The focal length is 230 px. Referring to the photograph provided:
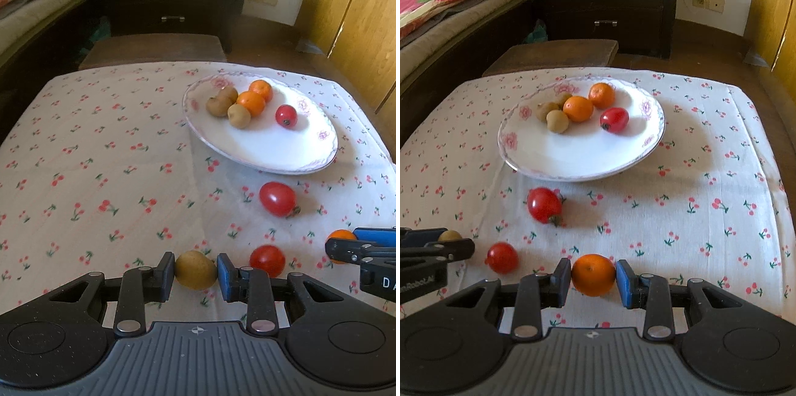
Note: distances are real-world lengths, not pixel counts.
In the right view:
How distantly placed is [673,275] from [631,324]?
5.3 centimetres

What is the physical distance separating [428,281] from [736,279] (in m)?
0.23

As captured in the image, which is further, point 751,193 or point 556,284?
point 751,193

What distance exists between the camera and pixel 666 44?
0.78 m

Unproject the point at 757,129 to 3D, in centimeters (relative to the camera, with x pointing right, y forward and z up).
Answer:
(22.9, 25.6, 10.2)

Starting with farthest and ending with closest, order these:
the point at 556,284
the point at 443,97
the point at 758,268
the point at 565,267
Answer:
1. the point at 443,97
2. the point at 758,268
3. the point at 565,267
4. the point at 556,284

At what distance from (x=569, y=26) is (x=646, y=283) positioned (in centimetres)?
103.5

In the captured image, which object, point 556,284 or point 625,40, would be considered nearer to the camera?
point 556,284

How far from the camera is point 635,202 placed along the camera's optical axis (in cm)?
21.3

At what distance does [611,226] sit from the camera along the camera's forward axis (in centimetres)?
20.2

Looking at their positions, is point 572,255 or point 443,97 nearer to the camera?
point 572,255

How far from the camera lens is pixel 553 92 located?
0.28 metres

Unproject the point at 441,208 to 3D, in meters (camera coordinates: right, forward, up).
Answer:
(-0.188, 0.225, -0.009)

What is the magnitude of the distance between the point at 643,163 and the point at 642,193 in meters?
0.04

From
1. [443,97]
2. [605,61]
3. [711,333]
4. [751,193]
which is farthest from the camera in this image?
[443,97]

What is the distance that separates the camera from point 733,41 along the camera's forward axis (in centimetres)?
89.0

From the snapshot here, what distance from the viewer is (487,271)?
0.608 ft

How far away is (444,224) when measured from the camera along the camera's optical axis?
0.700ft

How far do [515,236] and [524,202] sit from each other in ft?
0.12

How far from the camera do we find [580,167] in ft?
0.76

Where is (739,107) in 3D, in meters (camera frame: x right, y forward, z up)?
(0.219, 0.282, 0.143)

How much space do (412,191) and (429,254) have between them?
199mm

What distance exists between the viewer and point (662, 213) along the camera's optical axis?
0.673ft
